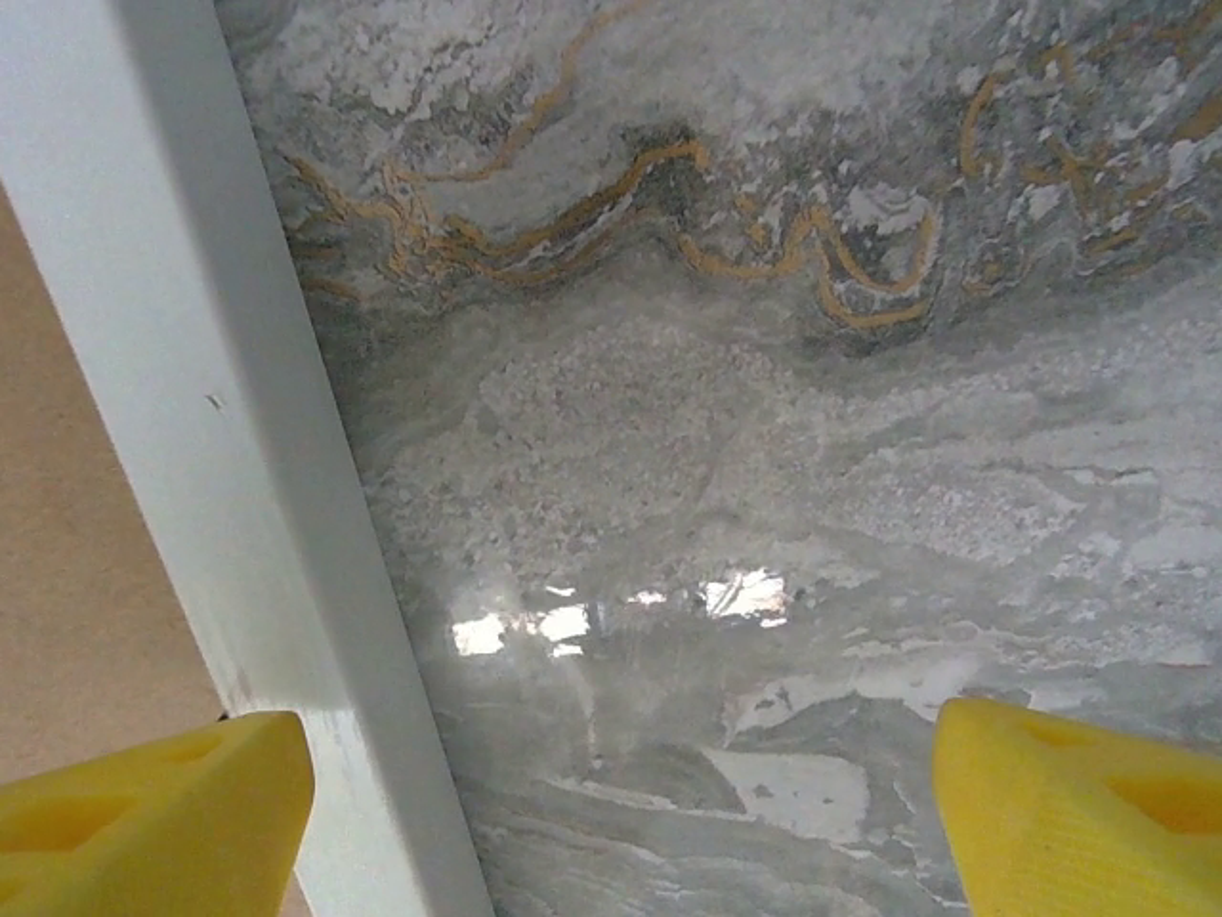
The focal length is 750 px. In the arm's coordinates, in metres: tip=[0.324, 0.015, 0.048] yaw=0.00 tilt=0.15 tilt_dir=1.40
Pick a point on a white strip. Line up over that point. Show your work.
White strip: at (134, 176)
Going straight down, the gripper lands at: (614, 608)
Gap right in the picture: about -0.055 m
Gap up in the picture: about 0.068 m
Picture right, in the arm's axes = (cos(yaw), sin(yaw)) = (cos(0.00), sin(0.00)) = (1.000, 0.000)
Picture up, in the arm's axes = (-sin(yaw), cos(yaw)) = (0.000, 1.000)
Move = gap right * picture right + gap up * picture up = -0.055 * (1.000, 0.000) + 0.068 * (0.000, 1.000) = (-0.055, 0.068) m
New position = tip + move = (0.324, 0.015) + (-0.055, 0.068) = (0.269, 0.083) m
Distance to move = sqrt((-0.055)^2 + 0.068^2) = 0.087 m
Lined up already (within 0.02 m)? 0.087 >= 0.02, so no
